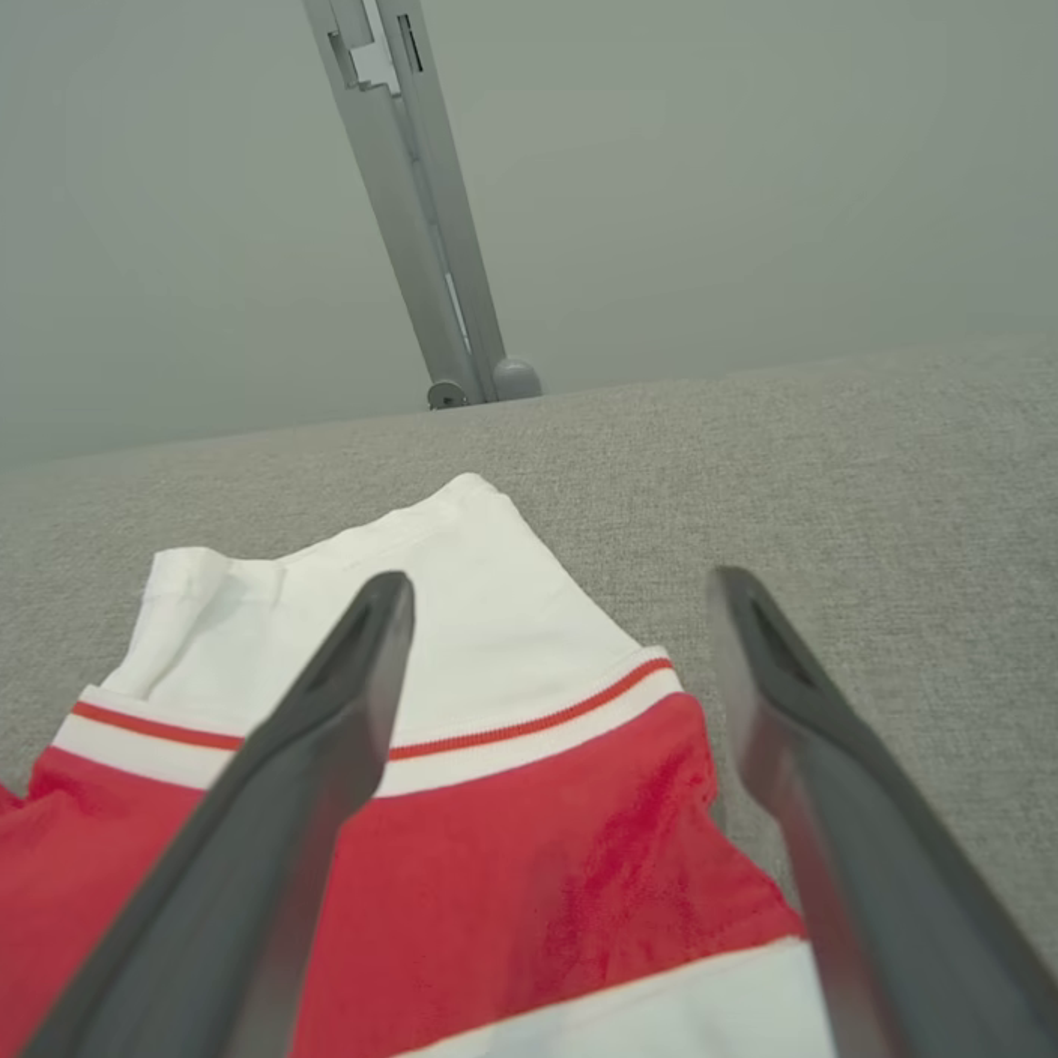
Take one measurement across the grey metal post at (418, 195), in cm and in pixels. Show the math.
Physical size ~ 7.4 cm
Opposite edges: (373, 210), (463, 181)
Size in pixels = sqrt((463 - 373)**2 + (210 - 181)**2) = 95 px
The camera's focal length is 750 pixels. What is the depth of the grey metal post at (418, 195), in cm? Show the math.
Depth = focal length * physical size / size in pixels = 750 * 7.4 / 95 = 58.4 cm
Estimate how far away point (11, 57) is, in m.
0.53
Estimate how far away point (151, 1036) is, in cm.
5.2
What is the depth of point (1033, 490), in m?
0.22
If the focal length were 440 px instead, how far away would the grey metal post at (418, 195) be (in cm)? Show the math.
Depth = focal length * physical size / size in pixels = 440 * 7.4 / 95 = 34.3 cm
